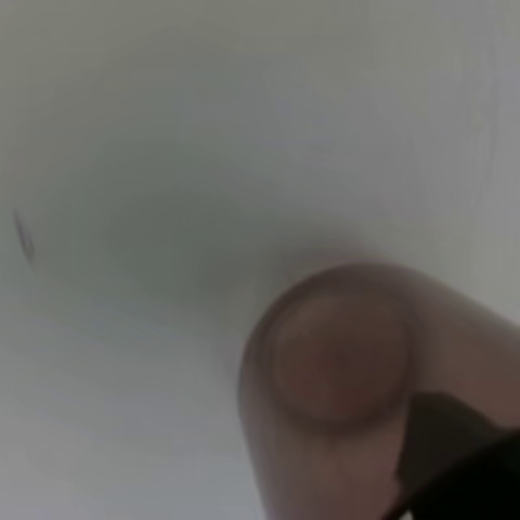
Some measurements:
Along the tool axis, the cup located at (336, 369) sits beyond the tool tip by 4.7 centimeters.
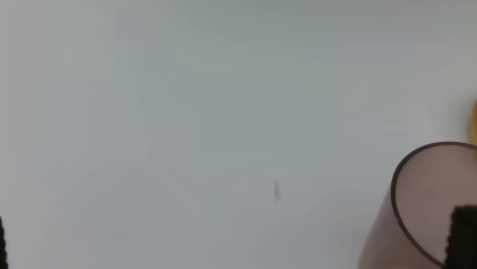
Along the tool axis, the cup located at (416, 243) sits beyond the tool tip by 13.8 centimeters.
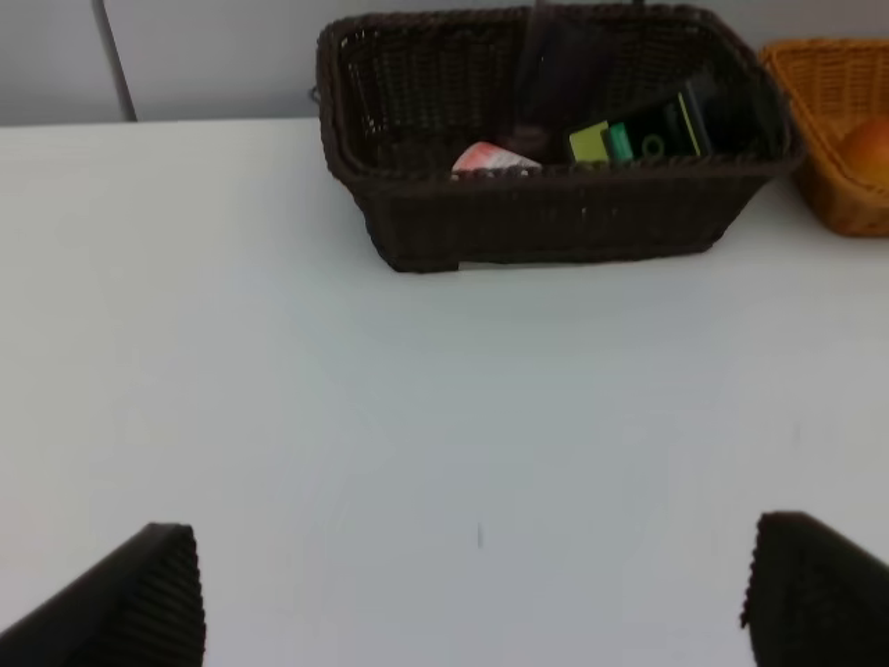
Along the tool axis, the dark basket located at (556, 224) sits beyond the tool tip by 42.0 centimeters.
